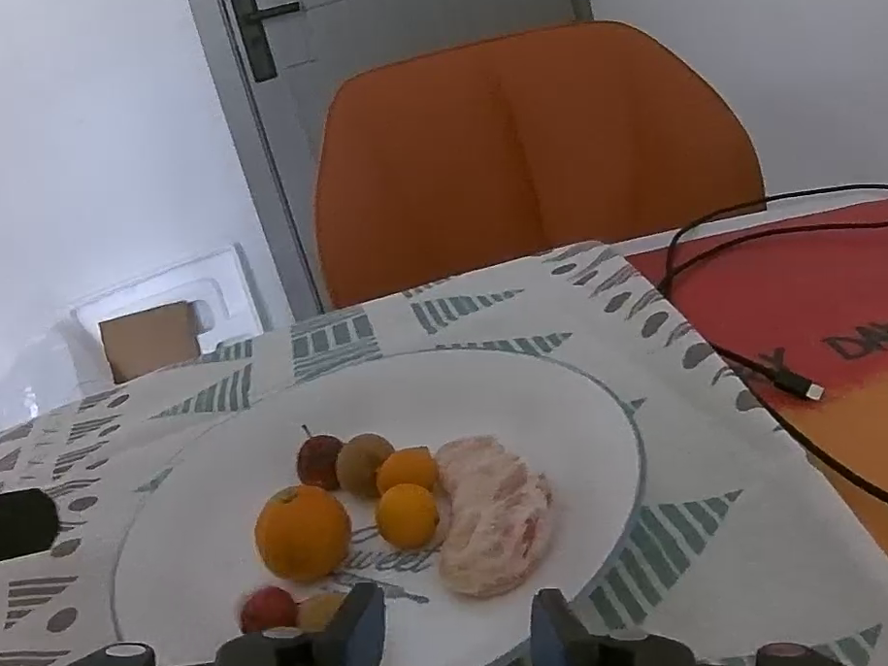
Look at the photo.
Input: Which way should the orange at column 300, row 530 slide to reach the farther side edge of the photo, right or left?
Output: right
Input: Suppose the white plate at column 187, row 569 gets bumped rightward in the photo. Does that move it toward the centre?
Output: yes
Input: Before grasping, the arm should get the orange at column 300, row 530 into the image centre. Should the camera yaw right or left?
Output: left
